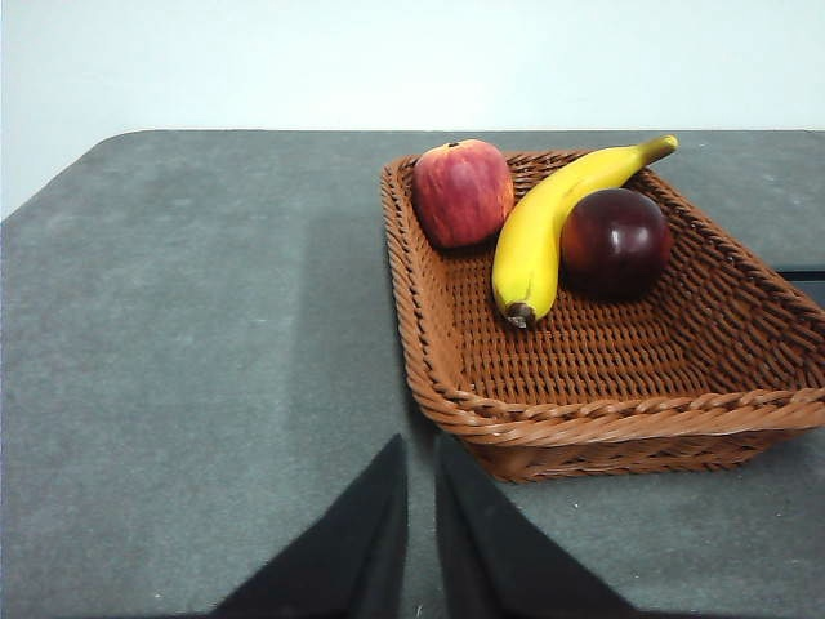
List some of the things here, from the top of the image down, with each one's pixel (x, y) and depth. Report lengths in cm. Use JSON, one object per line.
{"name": "red apple", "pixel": [463, 192], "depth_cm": 38.3}
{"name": "red apple", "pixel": [616, 244], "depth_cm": 34.3}
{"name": "yellow banana", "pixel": [526, 259], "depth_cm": 34.0}
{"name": "brown wicker basket", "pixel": [722, 363], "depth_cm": 30.5}

